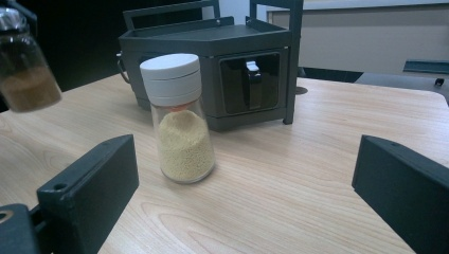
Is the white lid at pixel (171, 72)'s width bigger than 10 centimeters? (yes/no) No
